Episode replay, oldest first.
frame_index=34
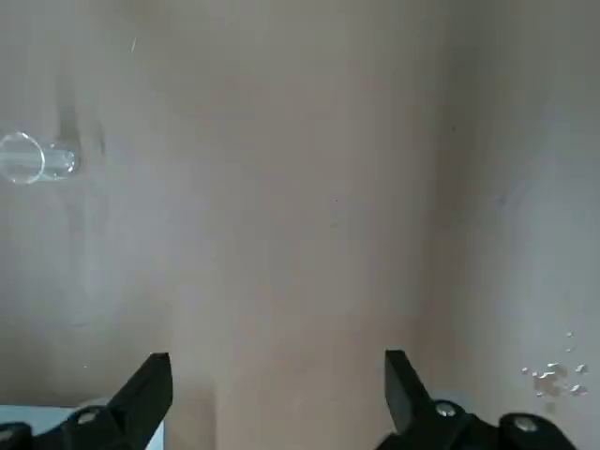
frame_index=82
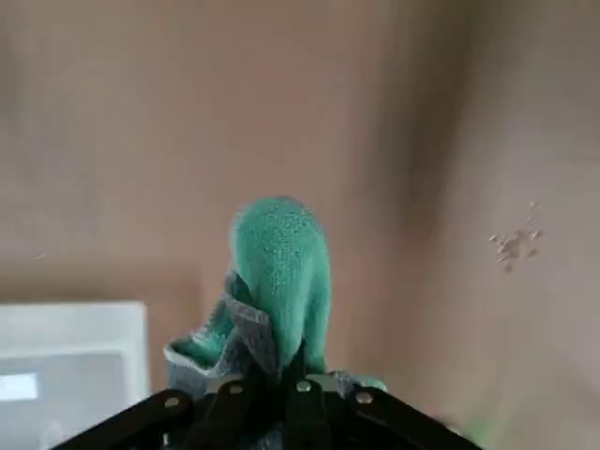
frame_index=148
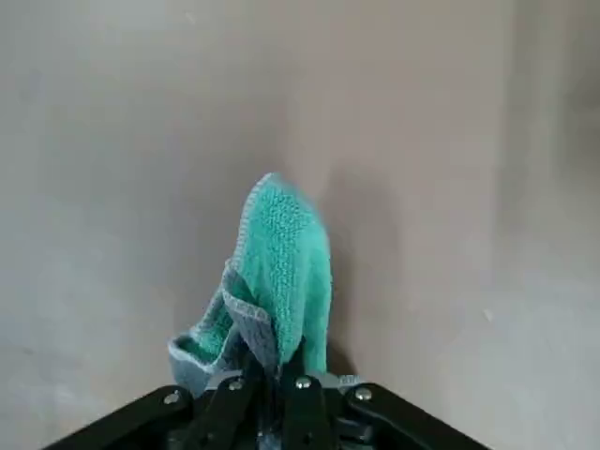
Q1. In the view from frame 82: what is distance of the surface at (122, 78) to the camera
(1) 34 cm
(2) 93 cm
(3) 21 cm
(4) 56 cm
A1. 1

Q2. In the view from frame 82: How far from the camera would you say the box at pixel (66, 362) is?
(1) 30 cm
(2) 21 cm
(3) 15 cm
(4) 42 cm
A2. 4

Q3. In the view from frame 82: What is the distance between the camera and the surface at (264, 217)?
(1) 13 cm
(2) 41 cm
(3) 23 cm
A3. 1

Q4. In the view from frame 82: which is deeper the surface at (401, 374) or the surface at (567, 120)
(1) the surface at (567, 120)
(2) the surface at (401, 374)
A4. 2

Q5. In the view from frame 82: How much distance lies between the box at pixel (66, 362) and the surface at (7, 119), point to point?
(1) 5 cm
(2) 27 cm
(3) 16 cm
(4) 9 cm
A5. 2

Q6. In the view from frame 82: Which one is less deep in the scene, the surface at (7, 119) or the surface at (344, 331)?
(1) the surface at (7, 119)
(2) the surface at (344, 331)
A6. 1

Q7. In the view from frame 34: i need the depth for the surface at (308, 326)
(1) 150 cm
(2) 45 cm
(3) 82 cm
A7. 2

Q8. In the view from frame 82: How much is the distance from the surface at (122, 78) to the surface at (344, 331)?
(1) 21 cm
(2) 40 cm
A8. 2

